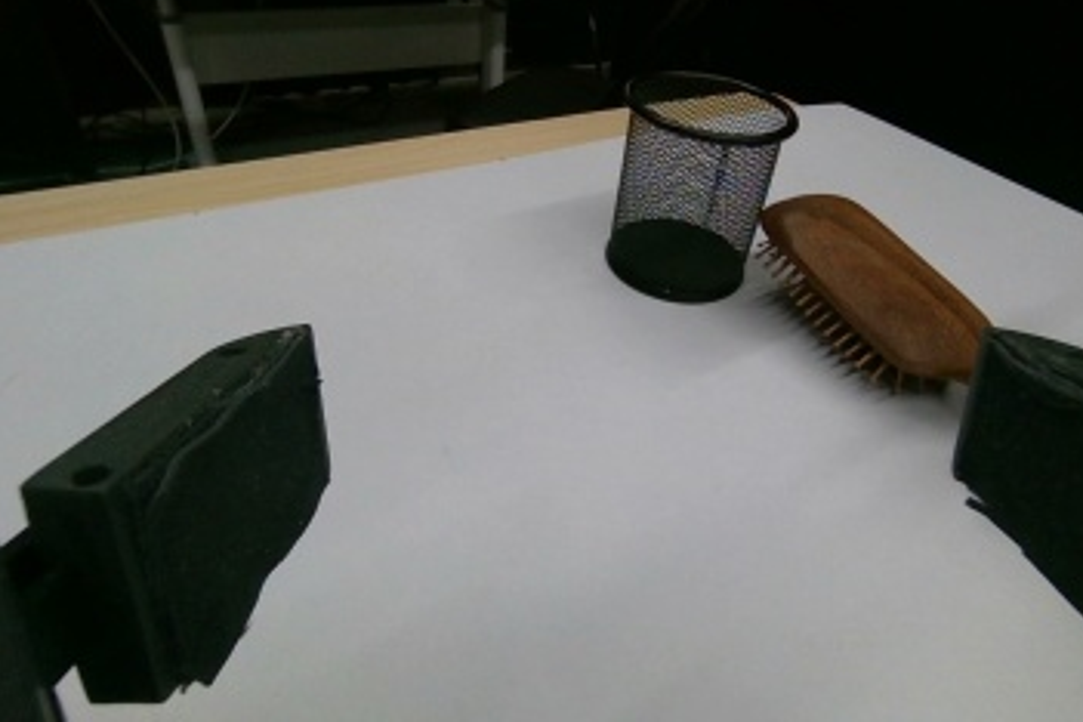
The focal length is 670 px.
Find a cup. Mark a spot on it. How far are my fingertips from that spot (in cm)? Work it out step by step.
Where the fingertips would meet: at (658, 363), depth ~ 11.2 cm
Cup: at (701, 180), depth ~ 32.6 cm
Forward = object depth - fingertip depth = 32.6 - 11.2 = 21.4 cm
Right of the fingertips ~ 4.0 cm
Down from the fingertips ~ -8.6 cm
Distance = sqrt(forward**2 + right**2 + down**2) = sqrt(21.4**2 + 4.0**2 + (-8.6)**2) = 23.4 cm
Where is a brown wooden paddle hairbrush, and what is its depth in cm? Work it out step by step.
Location: (883, 307)
Edges: (824, 342), (908, 247)
Size in pixels = sqrt((908 - 824)**2 + (342 - 247)**2) = 127 px
Real size ~ 6.6 cm
Depth = focal length * real size / size in pixels = 670 * 6.6 / 127 = 34.8 cm
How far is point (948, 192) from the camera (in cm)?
54.3
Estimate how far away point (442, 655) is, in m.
0.210
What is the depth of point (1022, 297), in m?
0.428
